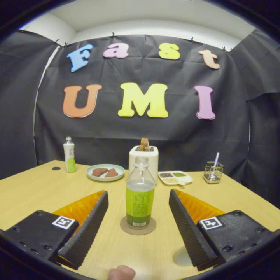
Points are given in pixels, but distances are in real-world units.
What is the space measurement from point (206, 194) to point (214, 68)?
1066mm

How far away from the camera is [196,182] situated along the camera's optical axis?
521 mm

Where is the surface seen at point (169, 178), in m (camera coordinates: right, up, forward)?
(0.138, -0.204, 0.546)

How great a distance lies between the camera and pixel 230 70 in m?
0.725

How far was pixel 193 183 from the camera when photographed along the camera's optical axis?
0.515m

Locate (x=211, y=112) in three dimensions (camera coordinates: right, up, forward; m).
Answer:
(0.509, 0.228, 0.772)

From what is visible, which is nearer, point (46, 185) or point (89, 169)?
point (46, 185)

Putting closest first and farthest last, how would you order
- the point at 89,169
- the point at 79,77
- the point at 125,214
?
the point at 125,214
the point at 89,169
the point at 79,77

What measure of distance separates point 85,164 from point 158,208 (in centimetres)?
61.2

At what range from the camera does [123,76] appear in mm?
783

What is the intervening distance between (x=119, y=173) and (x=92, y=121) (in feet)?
1.454

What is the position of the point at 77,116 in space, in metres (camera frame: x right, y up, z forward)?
(-0.439, 0.188, 0.791)

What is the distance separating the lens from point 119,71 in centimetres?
77.8

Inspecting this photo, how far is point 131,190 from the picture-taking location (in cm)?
22.3

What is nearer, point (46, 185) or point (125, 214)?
point (125, 214)

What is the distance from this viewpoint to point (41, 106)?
2.413ft

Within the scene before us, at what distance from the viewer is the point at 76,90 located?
2.562ft

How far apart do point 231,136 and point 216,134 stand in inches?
5.90

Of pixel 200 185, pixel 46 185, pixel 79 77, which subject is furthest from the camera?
pixel 79 77

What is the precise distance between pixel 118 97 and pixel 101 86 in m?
0.164

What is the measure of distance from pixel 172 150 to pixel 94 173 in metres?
0.501

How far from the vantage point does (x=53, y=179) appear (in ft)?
1.509

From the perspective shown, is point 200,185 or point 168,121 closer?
point 200,185
